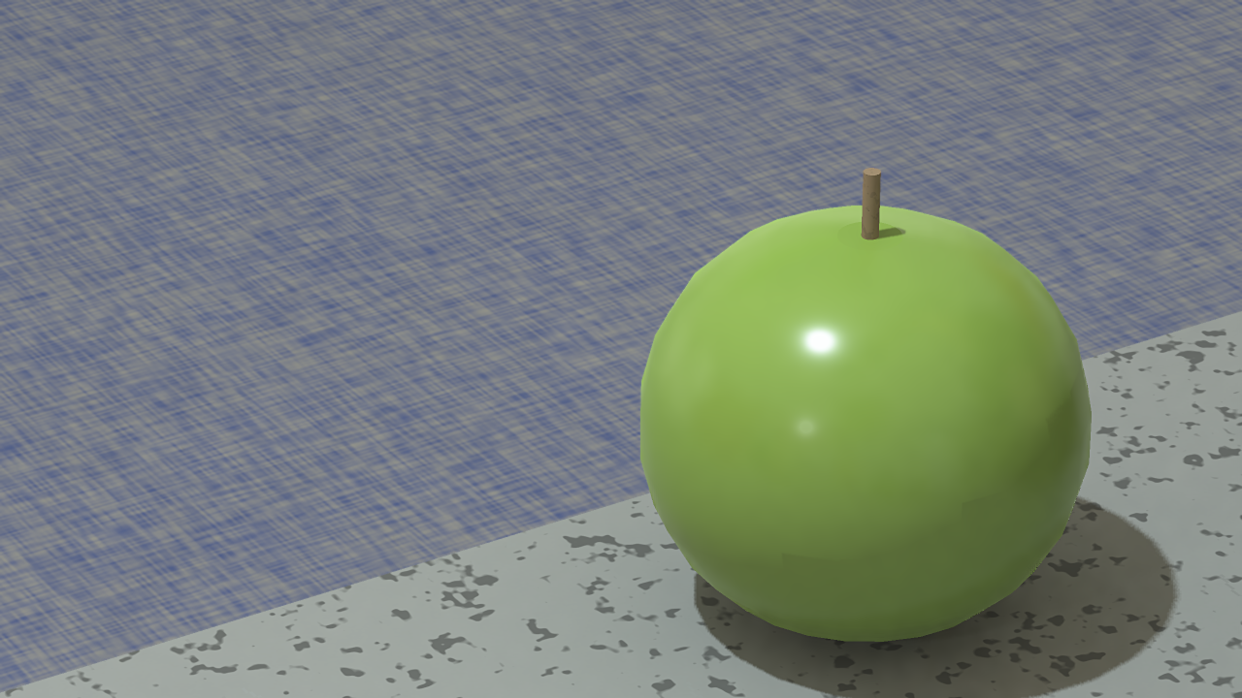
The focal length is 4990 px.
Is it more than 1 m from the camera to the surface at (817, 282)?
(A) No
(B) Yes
A
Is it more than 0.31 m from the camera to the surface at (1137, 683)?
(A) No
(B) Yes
B
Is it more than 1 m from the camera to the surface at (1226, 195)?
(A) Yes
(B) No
A
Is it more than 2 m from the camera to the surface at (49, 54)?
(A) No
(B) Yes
B
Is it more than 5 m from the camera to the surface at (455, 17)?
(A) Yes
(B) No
B
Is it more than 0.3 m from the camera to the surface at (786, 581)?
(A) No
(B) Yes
B
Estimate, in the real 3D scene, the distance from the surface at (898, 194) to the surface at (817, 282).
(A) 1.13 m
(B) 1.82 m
B
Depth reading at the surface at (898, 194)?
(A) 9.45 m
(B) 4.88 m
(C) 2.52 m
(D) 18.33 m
C
